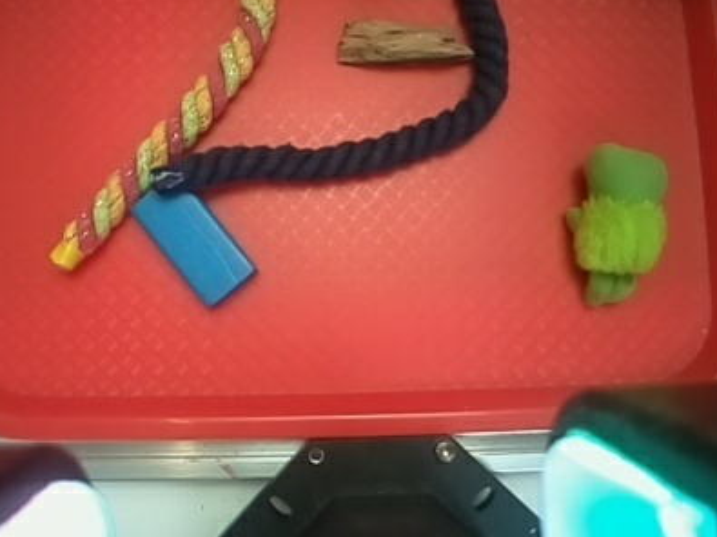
Question: Please compute the straight-line distance between the point at 109,247 and the green animal located at 618,222.
Answer: 22.9 centimeters

Question: How far is the point at 78,51 located from the point at 19,369?
Answer: 15.5 centimeters

Question: Need depth of the point at 329,200 from the camera.
Answer: 28.3 centimeters

